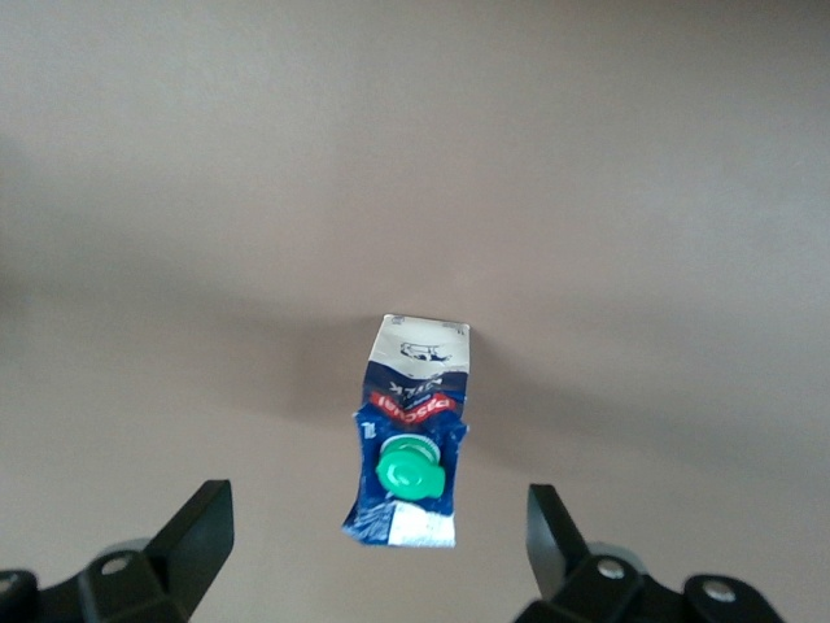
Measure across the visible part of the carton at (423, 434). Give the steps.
Actual span ≈ 5.4 cm
Edge pixels: (357, 427), (462, 439)
Span in pixels = √((462 − 357)² + (439 − 427)²) = 106 px
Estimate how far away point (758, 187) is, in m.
0.390
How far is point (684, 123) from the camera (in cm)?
38.2
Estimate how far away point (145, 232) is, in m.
0.438
